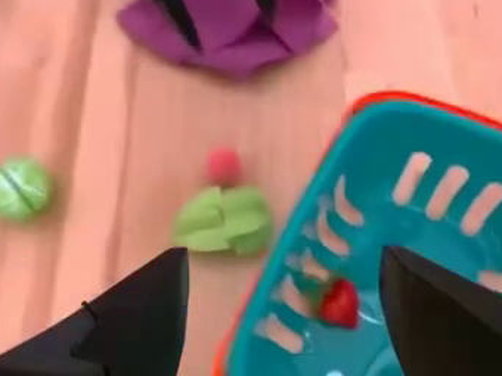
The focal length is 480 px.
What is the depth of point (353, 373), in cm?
32.6
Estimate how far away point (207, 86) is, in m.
0.431
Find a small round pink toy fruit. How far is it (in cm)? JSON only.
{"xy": [223, 168], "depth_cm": 37.3}
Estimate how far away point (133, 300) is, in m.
0.077
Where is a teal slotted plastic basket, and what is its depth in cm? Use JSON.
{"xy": [436, 183], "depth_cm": 34.5}
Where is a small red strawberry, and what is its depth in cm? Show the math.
Location: (338, 313)
Opposite edges: (335, 325), (346, 281)
Size in pixels = √((346 - 335)² + (325 - 281)²) = 45 px
True size ≈ 3.1 cm
Distance from the camera = focal length · true size / size in pixels = 480 · 3.1 / 45 = 33.1 cm
